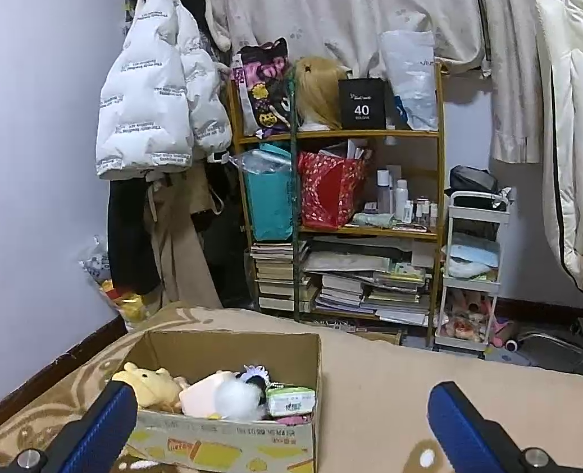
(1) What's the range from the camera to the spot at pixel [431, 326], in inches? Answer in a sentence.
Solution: The spot at pixel [431, 326] lies at roughly 44 in from the camera.
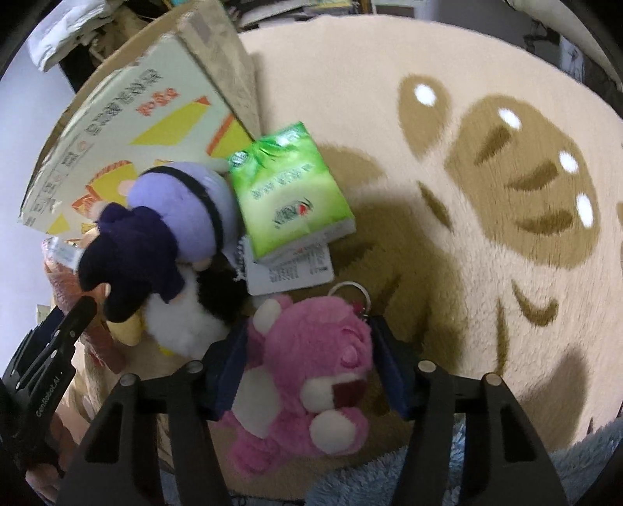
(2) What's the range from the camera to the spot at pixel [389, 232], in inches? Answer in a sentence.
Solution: The spot at pixel [389, 232] lies at roughly 5 in from the camera.
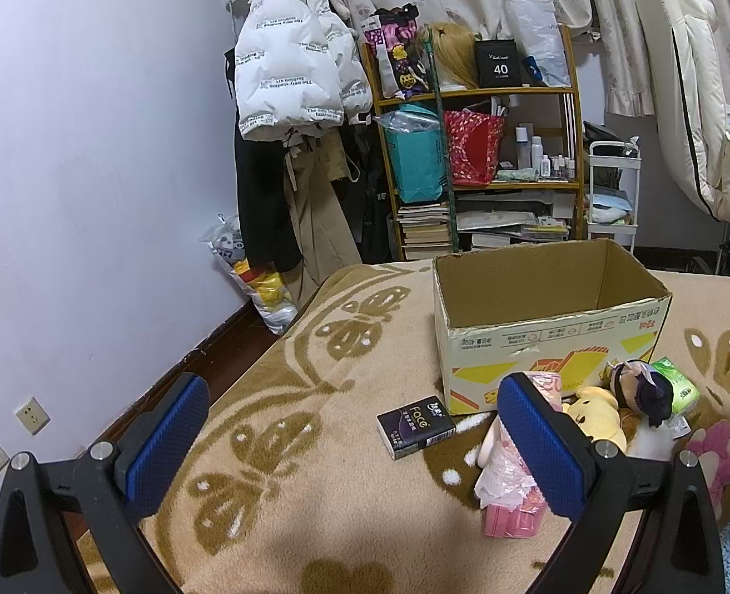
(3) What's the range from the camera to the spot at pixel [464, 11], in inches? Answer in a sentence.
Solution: The spot at pixel [464, 11] lies at roughly 35 in from the camera.
